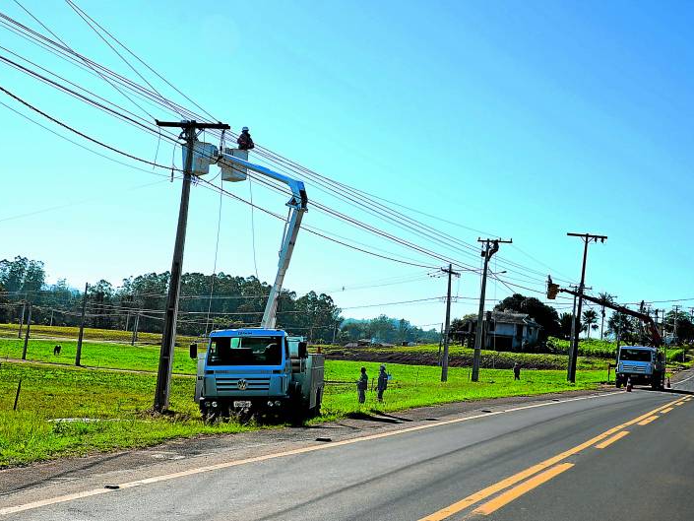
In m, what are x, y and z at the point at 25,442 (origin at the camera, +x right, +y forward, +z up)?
(-5.20, 11.89, -2.94)

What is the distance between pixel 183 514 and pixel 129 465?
349cm

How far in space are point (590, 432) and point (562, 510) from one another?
976 cm

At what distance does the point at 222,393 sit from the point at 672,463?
36.0 feet

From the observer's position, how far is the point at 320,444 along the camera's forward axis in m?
13.3

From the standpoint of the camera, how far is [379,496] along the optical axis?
8.48 meters

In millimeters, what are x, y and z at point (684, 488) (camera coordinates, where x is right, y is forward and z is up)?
(4616, 10156, -3123)

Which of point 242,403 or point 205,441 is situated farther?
point 242,403

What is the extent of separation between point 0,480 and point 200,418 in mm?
10440

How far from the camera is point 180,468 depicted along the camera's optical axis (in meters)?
10.1

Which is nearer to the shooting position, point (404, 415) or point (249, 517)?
point (249, 517)

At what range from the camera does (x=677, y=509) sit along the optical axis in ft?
28.5

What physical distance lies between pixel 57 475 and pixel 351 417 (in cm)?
1133

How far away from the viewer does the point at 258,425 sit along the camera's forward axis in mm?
17292

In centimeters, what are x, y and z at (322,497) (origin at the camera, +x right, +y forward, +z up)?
(-28, 825, -265)

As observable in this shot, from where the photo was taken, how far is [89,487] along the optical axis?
848 cm

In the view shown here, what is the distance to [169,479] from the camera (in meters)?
9.14

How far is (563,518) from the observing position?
7.84m

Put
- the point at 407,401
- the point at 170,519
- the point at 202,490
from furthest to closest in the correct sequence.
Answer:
the point at 407,401 → the point at 202,490 → the point at 170,519

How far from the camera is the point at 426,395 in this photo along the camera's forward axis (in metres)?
33.6

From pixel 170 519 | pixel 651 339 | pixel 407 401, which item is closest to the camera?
pixel 170 519

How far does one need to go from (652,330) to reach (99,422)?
5942 cm

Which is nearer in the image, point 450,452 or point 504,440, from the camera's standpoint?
point 450,452
